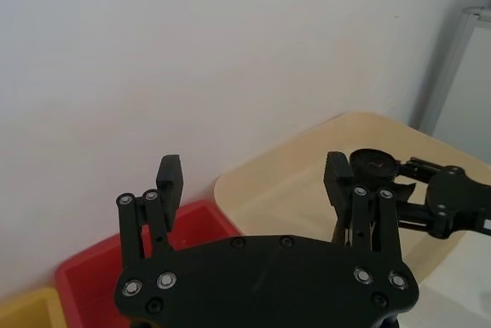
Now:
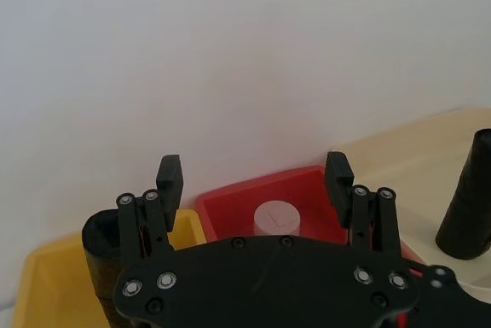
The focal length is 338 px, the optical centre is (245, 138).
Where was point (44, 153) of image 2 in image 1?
out of view
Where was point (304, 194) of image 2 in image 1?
[193, 232]
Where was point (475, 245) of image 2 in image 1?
hidden
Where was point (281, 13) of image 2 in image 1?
[131, 42]
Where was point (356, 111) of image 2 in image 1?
[239, 134]
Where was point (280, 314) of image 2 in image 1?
on the gripper
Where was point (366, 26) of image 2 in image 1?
[237, 47]
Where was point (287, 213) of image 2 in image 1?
hidden
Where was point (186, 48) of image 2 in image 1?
[3, 96]
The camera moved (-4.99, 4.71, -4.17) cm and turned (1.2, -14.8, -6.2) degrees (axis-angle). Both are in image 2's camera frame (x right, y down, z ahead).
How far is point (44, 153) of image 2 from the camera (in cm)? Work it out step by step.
In image 1: out of view, so can't triangulate
Depth ≈ 32.7 cm
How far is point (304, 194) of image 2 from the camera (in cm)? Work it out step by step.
In image 1: (193, 232)
Lens distortion: small
Without the rotation = (193, 232) rotated by (-1.2, 14.8, 6.2) degrees = (270, 237)
Parallax in y = 237 − 194 = 43 px
Pixels from centre = 237 − 138 = 99 px
Depth = (focal length × move down − pixels from centre × move ahead) / parallax = (338 × 4.71 − 99 × (-4.17)) / 43 = (1591.98 − (-412.83)) / 43 = 2004.81 / 43 = 46.6 cm
